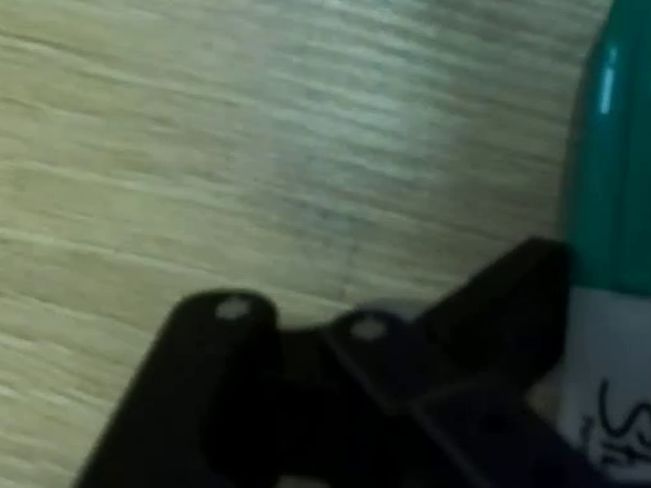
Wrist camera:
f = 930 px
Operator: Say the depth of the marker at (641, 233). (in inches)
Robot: 5.5 inches
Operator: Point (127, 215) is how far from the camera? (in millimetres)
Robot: 173 millimetres
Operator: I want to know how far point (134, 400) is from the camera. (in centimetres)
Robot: 11.1 centimetres
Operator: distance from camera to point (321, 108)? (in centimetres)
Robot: 16.8 centimetres
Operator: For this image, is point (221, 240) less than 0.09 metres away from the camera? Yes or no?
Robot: no
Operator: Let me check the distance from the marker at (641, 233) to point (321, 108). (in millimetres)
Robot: 62 millimetres
